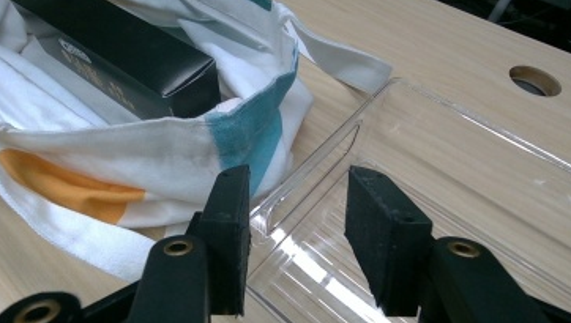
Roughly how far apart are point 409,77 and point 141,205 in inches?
10.85

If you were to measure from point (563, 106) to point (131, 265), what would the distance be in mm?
397

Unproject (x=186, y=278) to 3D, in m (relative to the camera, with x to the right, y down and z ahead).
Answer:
(-0.018, 0.021, 0.060)

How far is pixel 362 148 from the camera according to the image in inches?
10.93

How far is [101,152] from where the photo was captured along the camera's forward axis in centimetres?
17.3

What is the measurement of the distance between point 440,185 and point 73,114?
0.890 ft

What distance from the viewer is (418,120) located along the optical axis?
0.308 m

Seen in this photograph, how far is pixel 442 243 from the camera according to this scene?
7.2 cm

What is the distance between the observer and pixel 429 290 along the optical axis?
0.242ft

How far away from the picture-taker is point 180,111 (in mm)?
229

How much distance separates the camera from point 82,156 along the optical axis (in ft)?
0.592

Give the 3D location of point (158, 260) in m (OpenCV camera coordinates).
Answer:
(-0.024, 0.019, 0.064)

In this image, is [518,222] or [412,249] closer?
[412,249]

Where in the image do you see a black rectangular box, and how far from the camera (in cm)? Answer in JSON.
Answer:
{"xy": [123, 49], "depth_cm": 23.8}

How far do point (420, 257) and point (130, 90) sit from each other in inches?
8.83

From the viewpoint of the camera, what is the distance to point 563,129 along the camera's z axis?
0.318 metres

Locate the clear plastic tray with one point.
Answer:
(488, 188)

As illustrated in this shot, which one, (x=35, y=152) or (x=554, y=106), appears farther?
(x=554, y=106)

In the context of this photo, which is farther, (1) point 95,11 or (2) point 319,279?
(1) point 95,11
